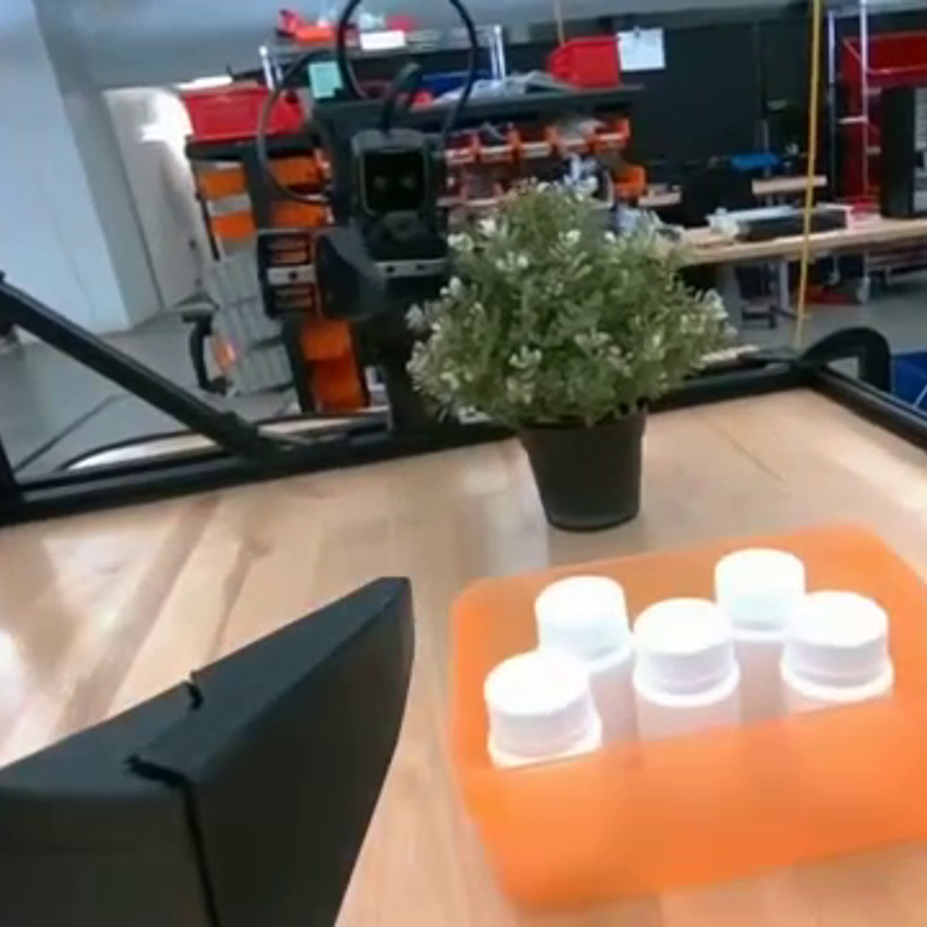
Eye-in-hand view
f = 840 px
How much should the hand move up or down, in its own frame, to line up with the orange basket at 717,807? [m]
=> 0.146m down.
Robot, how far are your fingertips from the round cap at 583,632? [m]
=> Roughly 0.212m.
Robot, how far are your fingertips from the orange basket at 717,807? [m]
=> Roughly 0.192m.
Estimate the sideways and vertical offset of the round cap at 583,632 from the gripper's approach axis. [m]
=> 0.012m left and 0.115m down.
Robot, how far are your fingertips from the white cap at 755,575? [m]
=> Roughly 0.225m.
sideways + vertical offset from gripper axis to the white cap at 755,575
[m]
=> 0.055m right and 0.099m down.
